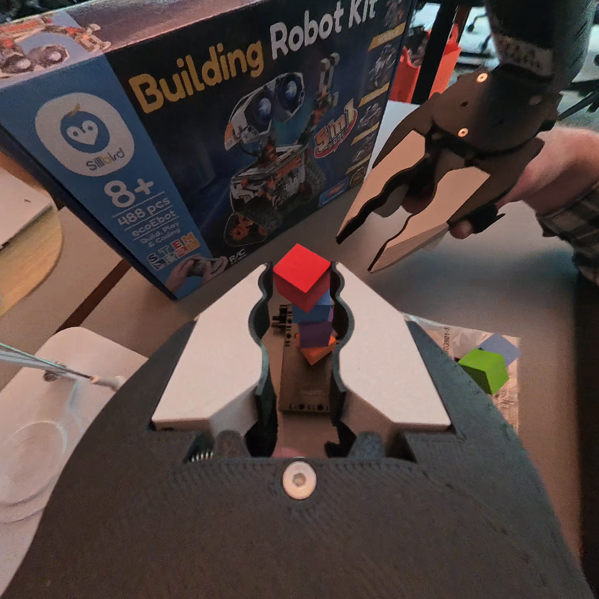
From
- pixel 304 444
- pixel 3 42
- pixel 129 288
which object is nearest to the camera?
pixel 3 42

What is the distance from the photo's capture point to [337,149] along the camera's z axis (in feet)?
0.981

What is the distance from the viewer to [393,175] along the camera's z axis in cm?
20.9

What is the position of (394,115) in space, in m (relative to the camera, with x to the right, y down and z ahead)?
(0.171, -0.333, 0.473)

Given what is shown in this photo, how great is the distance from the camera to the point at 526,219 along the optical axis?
0.347m

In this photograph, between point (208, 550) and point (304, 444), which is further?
point (304, 444)

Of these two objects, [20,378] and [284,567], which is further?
[20,378]

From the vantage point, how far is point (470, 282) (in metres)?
0.310

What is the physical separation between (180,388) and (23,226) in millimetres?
152

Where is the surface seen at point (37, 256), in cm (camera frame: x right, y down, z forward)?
(-15.0, -2.5, 15.4)

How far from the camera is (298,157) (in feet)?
0.885

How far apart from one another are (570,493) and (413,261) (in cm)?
24.3

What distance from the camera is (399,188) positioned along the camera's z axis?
0.231 meters

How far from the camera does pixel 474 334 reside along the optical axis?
10.72 inches

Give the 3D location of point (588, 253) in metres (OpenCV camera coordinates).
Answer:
(0.288, -0.046, 0.263)

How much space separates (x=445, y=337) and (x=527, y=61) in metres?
0.215

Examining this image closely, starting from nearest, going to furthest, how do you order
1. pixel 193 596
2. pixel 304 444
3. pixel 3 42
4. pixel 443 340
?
1. pixel 193 596
2. pixel 3 42
3. pixel 304 444
4. pixel 443 340

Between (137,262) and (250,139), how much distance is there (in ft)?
0.474

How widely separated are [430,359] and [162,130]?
20.4 centimetres

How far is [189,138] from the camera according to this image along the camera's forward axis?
0.614ft

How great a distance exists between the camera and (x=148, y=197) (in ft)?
0.659

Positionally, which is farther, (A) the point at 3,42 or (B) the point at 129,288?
(B) the point at 129,288

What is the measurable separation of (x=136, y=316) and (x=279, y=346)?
173 millimetres
